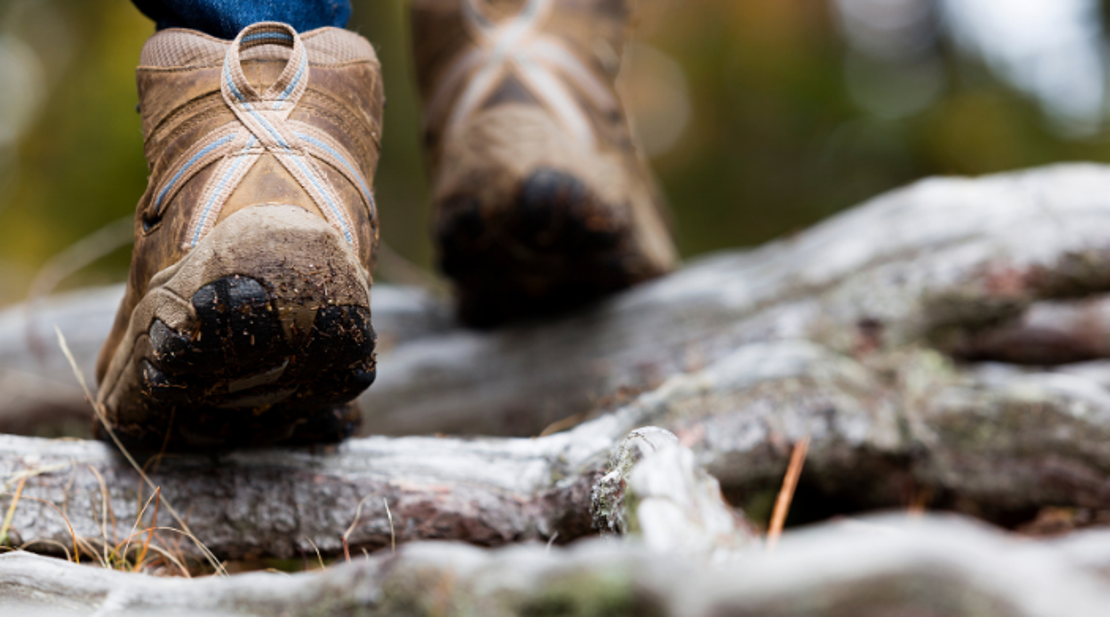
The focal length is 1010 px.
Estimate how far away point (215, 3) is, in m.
0.389
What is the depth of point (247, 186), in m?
0.351
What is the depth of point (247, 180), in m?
0.352
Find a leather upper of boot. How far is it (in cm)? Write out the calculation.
Location: (253, 138)
Edges: (98, 365), (376, 59)
Apparent span = √((376 - 98)² + (365 - 59)²) = 413 px
Actual span ≈ 15.2 cm
Distance = focal length × actual span / apparent span = 1010 × 15.2 / 413 = 37.2 cm
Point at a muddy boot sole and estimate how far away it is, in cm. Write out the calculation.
Location: (247, 343)
Edges: (114, 428), (357, 270)
Apparent span = √((357 - 114)² + (428 - 270)²) = 290 px
Actual span ≈ 9.9 cm
Distance = focal length × actual span / apparent span = 1010 × 9.9 / 290 = 34.5 cm
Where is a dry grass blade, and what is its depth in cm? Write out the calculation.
Location: (130, 456)
Edges: (54, 327), (218, 573)
Apparent span = √((218 - 54)² + (573 - 327)²) = 296 px
Actual span ≈ 11.3 cm
Distance = focal length × actual span / apparent span = 1010 × 11.3 / 296 = 38.6 cm
